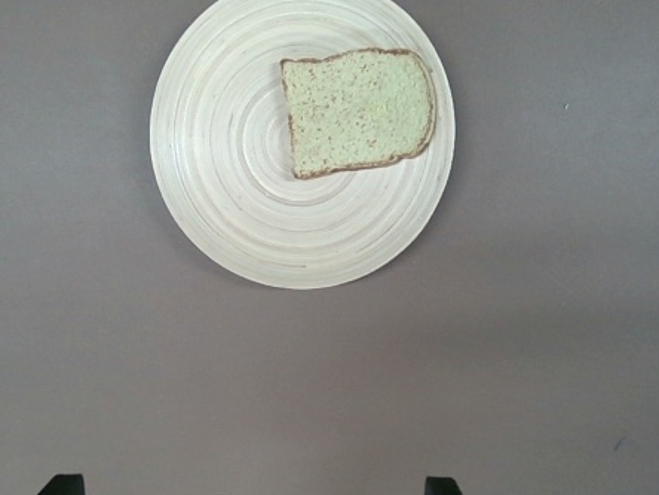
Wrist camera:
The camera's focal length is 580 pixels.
Point to the plate, then give the depth in cm.
(229, 153), 59.9 cm
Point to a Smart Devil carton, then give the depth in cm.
Not in frame.
From the camera, how far is the surface at (86, 101), in cm? Leave out the unit.
60.4
